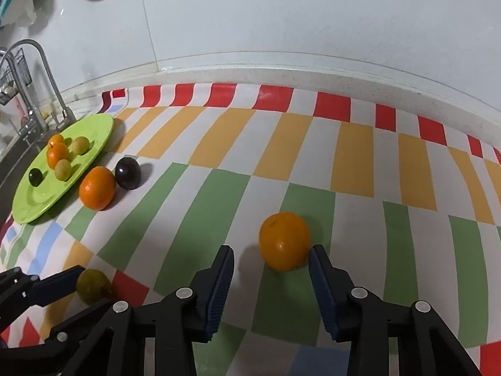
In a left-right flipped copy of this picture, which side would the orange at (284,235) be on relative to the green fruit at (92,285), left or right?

left

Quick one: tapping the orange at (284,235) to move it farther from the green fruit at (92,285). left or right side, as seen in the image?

left

